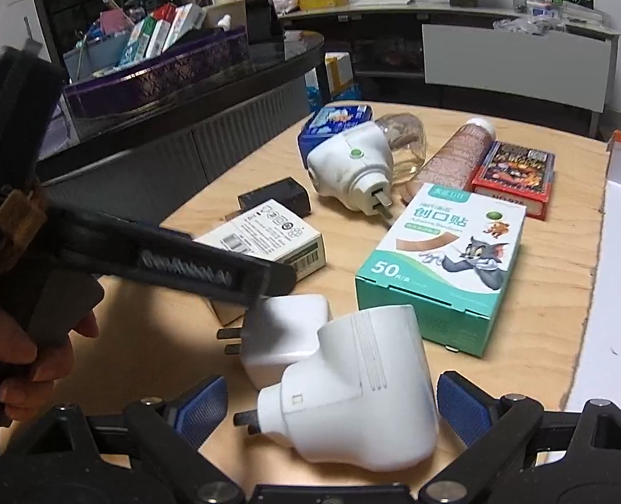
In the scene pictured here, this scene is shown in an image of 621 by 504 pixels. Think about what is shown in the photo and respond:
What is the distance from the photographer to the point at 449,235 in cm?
20.1

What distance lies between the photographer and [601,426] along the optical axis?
67 millimetres

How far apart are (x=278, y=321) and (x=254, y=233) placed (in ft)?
0.24

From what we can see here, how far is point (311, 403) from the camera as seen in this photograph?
0.13 meters

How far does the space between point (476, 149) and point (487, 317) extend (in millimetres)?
184

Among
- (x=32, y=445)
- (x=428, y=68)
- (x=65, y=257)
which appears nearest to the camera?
(x=32, y=445)

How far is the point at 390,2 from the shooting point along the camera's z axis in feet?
4.21

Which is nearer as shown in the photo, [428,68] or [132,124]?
[132,124]

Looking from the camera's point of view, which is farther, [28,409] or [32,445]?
[28,409]

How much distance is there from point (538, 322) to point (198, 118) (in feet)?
1.43

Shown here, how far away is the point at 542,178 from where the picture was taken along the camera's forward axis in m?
0.26

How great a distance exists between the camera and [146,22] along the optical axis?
0.57 meters

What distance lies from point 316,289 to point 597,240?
7.91 inches

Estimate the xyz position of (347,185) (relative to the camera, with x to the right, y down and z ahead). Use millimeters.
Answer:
(24, -46, 263)

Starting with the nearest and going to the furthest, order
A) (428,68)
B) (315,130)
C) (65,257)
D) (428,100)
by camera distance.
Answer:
1. (65,257)
2. (315,130)
3. (428,68)
4. (428,100)

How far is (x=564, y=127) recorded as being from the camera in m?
1.20

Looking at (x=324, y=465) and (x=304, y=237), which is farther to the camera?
(x=304, y=237)

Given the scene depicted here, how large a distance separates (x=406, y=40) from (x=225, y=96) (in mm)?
1078

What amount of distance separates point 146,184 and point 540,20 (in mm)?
1186

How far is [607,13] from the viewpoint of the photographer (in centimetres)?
97.0

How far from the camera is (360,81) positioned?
62.23 inches

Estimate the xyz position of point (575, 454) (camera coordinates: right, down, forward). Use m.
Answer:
(0.053, 0.039, 0.057)

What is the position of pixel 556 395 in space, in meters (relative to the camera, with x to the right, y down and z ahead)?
(0.115, 0.065, 0.148)
